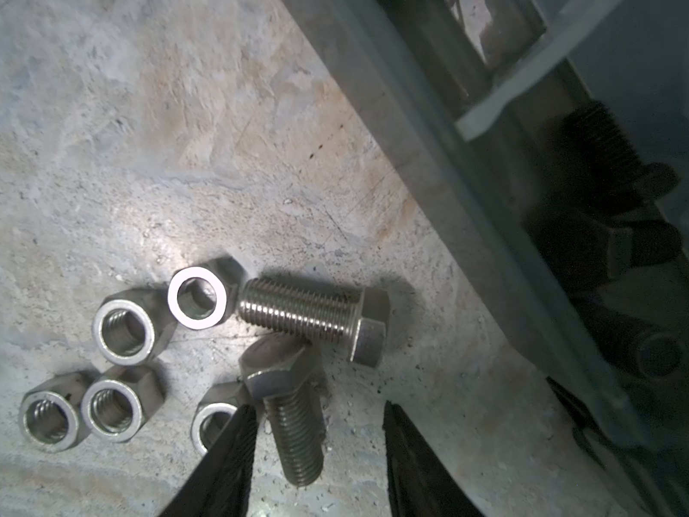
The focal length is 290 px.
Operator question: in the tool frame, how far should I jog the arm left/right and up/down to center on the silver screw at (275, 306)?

0.012 m to the left, 0.029 m up

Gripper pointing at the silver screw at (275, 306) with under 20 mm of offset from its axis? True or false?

false

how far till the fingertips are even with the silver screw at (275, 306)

0.019 m

